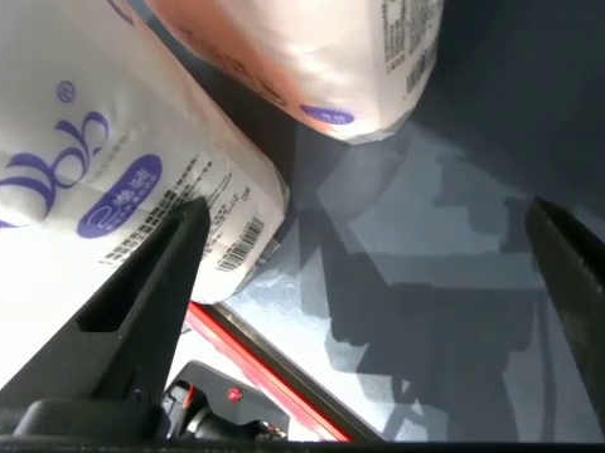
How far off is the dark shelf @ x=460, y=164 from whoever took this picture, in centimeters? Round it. 20
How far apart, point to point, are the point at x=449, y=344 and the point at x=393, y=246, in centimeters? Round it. 5
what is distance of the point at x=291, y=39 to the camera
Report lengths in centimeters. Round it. 13
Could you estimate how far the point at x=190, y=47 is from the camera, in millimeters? 217
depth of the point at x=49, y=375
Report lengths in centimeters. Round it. 7
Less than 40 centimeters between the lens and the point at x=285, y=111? Yep.
